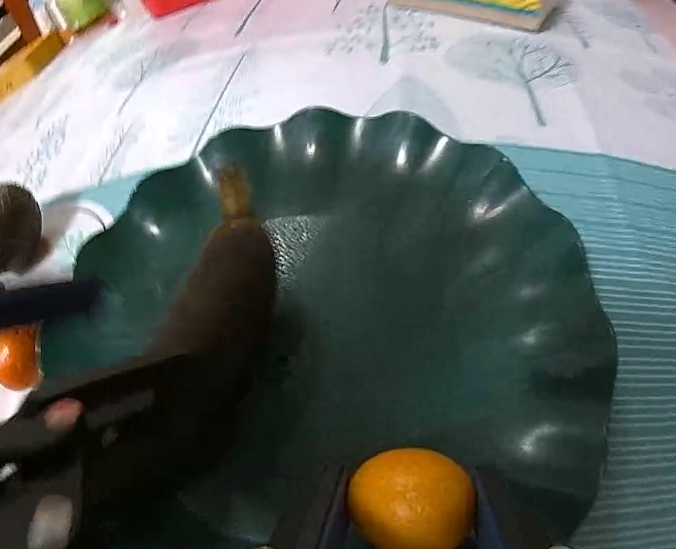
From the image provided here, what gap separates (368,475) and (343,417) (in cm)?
4.1

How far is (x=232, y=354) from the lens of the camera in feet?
0.421

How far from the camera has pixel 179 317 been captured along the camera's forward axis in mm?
125

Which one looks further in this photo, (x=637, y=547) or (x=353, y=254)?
(x=353, y=254)

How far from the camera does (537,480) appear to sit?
0.344ft

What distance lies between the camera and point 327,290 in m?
0.169

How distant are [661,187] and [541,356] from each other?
0.144 meters

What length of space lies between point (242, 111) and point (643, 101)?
0.270 meters

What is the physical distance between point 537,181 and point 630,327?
0.281 ft

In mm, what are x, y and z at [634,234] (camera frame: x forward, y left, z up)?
(166, -139, 27)

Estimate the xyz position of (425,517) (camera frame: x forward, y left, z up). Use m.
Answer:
(0.088, -0.020, -0.058)

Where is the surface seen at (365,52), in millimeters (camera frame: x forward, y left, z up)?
(279, -13, 165)

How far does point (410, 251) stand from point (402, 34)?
216 mm

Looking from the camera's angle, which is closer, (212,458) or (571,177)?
(212,458)

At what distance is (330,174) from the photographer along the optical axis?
193 millimetres

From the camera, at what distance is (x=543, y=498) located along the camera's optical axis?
0.329 feet

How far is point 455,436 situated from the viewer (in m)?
0.127

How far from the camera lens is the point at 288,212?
0.195 m

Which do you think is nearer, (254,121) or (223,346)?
(223,346)

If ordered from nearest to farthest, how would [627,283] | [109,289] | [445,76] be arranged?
1. [627,283]
2. [109,289]
3. [445,76]

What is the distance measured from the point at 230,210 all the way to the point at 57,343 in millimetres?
114

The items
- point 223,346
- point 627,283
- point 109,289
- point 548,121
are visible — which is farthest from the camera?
point 548,121

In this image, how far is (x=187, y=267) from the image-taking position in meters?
0.193
